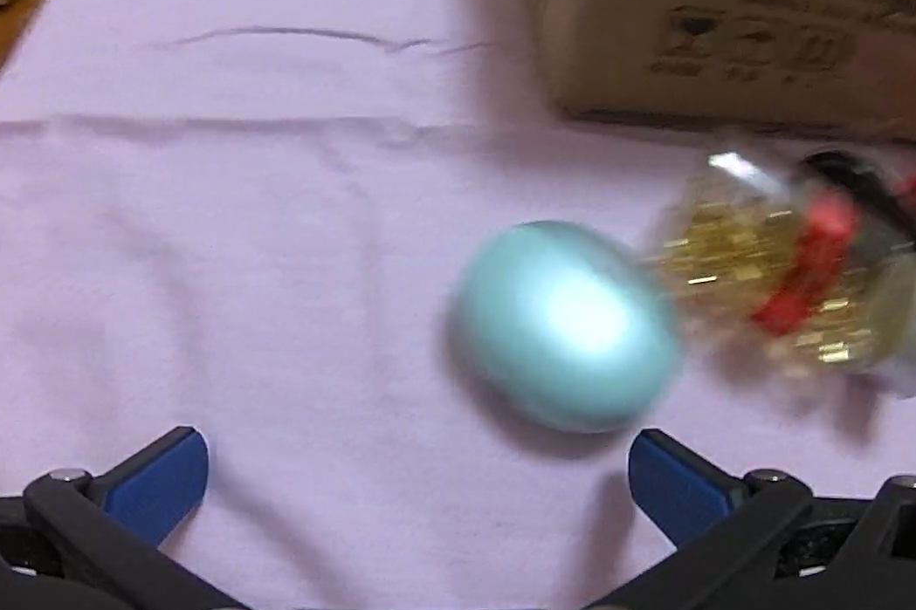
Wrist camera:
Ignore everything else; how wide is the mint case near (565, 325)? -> about 5.9 cm
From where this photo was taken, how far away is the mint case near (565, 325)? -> about 15.1 cm
